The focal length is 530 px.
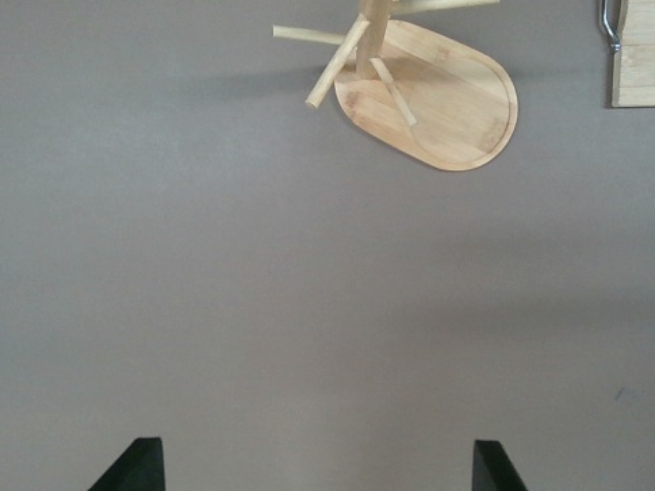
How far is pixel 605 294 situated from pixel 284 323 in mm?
405

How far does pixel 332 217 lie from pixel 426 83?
191 mm

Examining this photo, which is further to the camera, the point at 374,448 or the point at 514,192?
the point at 374,448

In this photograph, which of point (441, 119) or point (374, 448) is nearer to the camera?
point (441, 119)

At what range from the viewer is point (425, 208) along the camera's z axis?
63.7 centimetres

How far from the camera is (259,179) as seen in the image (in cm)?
64.2

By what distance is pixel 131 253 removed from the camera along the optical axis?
66.1 centimetres

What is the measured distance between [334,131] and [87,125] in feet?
0.971

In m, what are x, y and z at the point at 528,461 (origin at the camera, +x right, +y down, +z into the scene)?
(0.268, 0.288, 0.671)

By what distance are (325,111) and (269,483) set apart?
0.488 metres

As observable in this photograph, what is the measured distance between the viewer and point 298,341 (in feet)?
2.181

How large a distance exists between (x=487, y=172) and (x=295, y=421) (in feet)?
1.308

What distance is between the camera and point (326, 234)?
64.7 cm

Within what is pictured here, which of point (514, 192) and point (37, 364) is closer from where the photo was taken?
point (514, 192)

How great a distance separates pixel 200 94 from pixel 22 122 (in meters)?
0.219

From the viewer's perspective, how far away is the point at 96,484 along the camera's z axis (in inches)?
4.90

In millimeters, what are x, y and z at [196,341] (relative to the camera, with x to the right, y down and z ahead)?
(-166, 123, 671)

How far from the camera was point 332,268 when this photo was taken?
0.651m

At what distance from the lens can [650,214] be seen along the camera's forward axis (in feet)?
2.047

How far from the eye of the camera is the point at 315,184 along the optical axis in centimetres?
64.0

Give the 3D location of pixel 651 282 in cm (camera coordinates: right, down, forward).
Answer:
(40.6, 4.5, 63.4)
